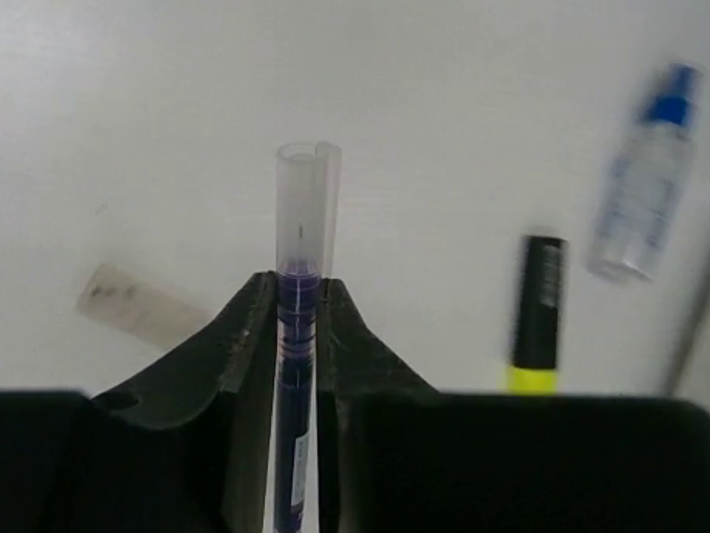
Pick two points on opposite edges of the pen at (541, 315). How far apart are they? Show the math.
Real size ≈ 2.2 cm
Edges: (518, 314), (558, 316)
Size in pixels = √((558 − 518)² + (316 − 314)²) = 40 px
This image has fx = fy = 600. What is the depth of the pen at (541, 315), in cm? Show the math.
Depth = focal length × real size / size in pixels = 600 × 2.2 / 40 = 33.0 cm
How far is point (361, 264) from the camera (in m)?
0.299
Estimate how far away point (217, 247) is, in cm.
27.4
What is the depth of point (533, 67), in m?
0.332
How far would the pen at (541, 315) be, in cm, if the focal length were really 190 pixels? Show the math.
Depth = focal length × real size / size in pixels = 190 × 2.2 / 40 = 10.5 cm
